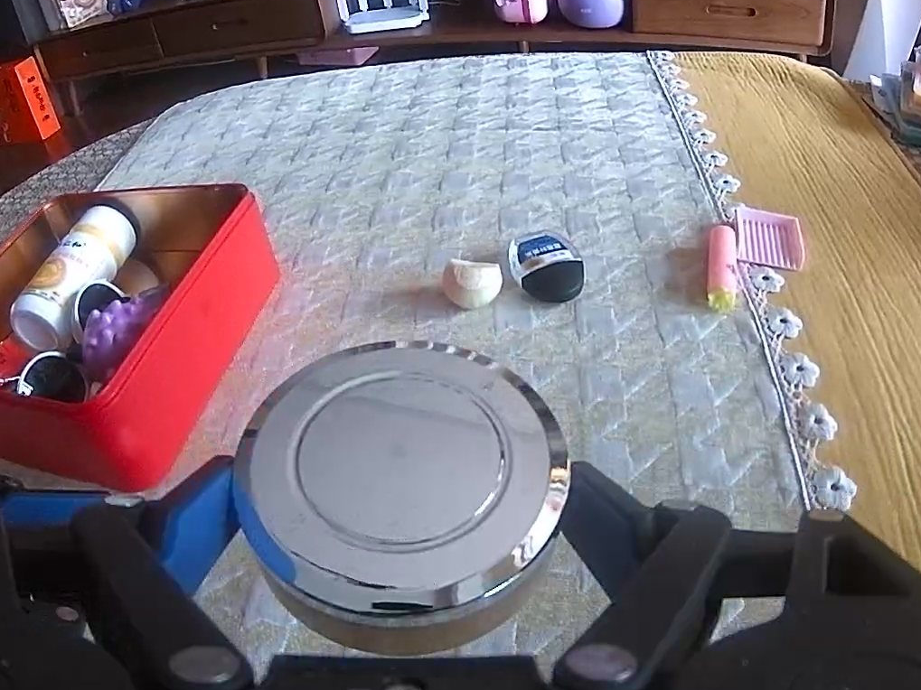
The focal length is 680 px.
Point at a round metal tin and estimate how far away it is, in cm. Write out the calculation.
Pixel: (401, 481)
Opposite edges: (236, 501), (568, 468)
Span in pixels = √((568 - 236)² + (501 - 468)²) = 334 px
Physical span ≈ 5.7 cm
Distance from the camera = focal length × physical span / span in pixels = 680 × 5.7 / 334 = 11.6 cm
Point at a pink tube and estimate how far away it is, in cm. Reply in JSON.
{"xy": [723, 282], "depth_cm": 32.7}
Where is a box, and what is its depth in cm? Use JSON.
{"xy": [45, 433], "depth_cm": 28.4}
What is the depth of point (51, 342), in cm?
36.9
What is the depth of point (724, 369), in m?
0.301
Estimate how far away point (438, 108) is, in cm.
56.5
